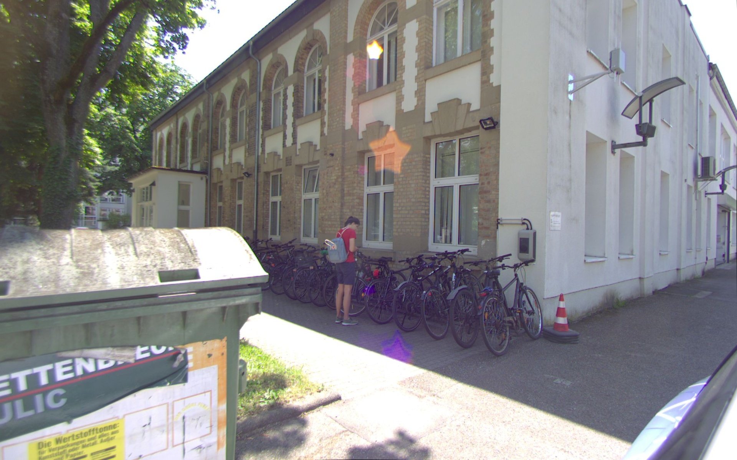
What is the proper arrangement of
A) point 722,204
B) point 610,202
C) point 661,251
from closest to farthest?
1. point 610,202
2. point 661,251
3. point 722,204

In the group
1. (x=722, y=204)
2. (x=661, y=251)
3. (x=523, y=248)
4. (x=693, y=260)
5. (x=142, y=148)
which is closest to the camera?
(x=523, y=248)

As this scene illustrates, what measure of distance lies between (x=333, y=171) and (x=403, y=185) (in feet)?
8.04

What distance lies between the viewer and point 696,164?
1400 cm

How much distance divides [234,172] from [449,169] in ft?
31.3

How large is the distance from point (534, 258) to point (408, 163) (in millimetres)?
3485

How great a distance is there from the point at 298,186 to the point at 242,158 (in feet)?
13.5

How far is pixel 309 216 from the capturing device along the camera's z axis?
11897 millimetres

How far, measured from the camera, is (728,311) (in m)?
7.60

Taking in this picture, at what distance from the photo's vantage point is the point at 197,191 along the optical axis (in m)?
17.0

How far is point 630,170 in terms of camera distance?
8.98 meters

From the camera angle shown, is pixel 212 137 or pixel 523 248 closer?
pixel 523 248

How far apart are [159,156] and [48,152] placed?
56.6 ft

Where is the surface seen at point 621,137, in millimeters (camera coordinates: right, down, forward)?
(5450, -1791, 8063)

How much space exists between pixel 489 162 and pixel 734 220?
26803 millimetres

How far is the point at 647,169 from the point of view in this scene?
9203 mm

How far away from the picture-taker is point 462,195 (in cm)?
791

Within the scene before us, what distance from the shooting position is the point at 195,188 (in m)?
16.9

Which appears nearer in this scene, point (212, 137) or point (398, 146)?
point (398, 146)

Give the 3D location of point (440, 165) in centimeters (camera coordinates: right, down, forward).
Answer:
(166, -126, 820)

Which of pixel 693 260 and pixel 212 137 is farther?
pixel 212 137

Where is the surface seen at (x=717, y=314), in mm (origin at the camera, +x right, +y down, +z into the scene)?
(6854, 1647, 7370)

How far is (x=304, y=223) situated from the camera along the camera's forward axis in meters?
11.7
